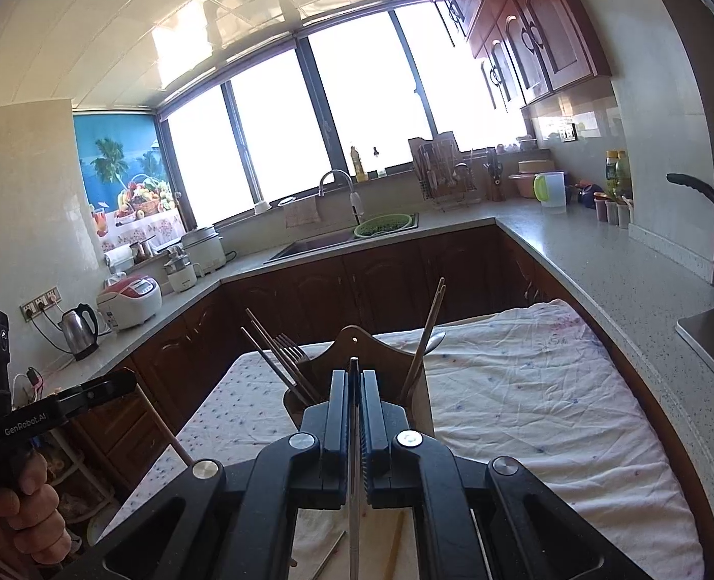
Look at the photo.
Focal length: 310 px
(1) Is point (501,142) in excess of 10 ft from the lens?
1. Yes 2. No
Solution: 2. No
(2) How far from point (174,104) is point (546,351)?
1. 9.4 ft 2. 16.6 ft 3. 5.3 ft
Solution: 1. 9.4 ft
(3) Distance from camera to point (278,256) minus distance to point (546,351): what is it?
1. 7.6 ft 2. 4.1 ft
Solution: 2. 4.1 ft
